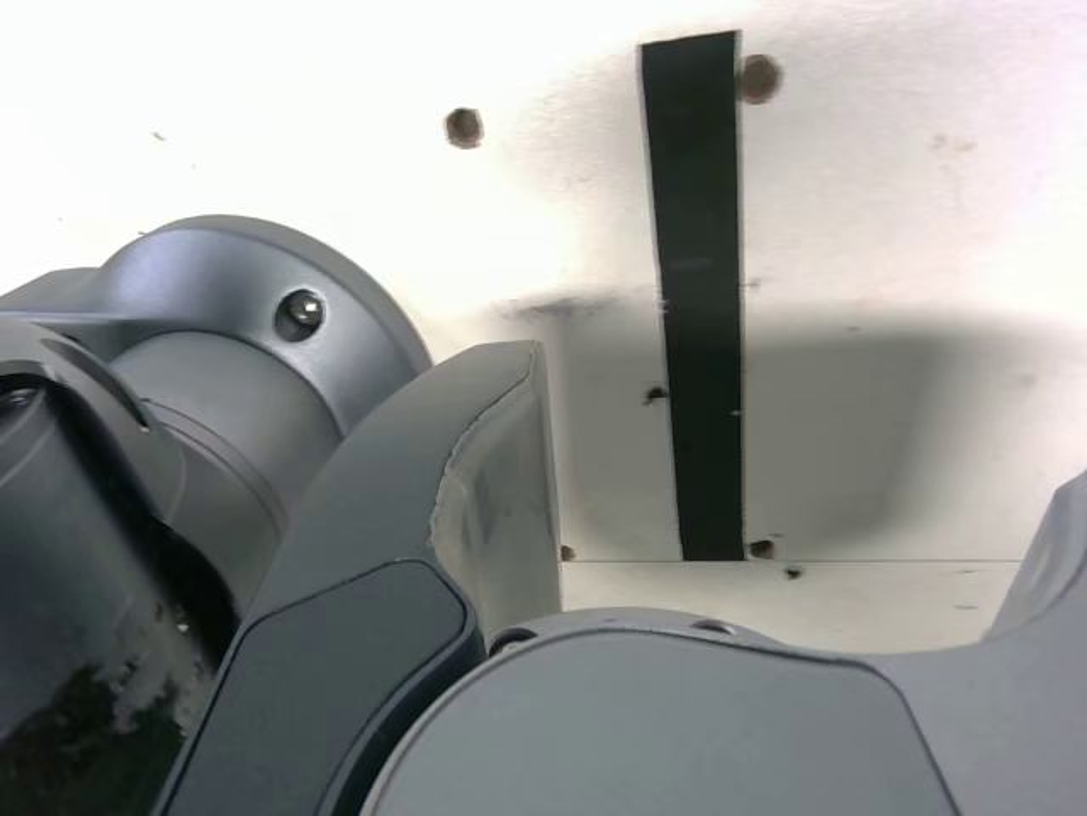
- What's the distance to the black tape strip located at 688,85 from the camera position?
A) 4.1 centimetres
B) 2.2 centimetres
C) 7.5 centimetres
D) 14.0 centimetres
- D
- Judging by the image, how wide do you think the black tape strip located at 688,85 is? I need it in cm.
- 1.9 centimetres
